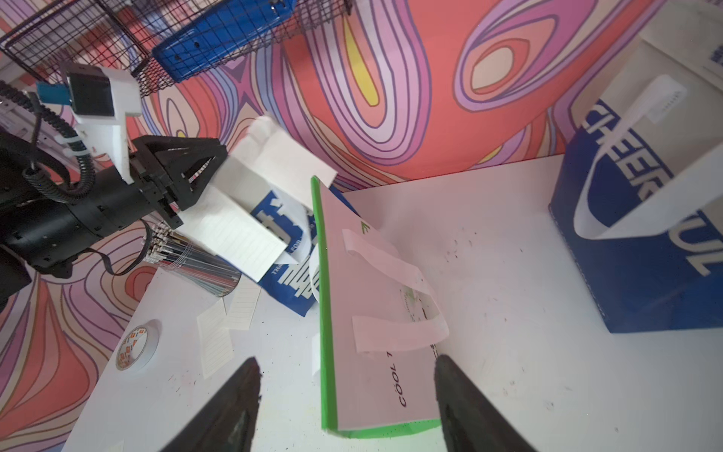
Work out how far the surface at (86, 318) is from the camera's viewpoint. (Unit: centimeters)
63.2 centimeters
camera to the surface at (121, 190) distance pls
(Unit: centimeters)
26.3 centimeters
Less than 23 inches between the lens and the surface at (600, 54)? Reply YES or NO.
YES
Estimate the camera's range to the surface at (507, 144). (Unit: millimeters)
499 millimeters
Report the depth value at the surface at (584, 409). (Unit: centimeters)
29.5 centimeters
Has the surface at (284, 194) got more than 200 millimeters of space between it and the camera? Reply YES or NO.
YES
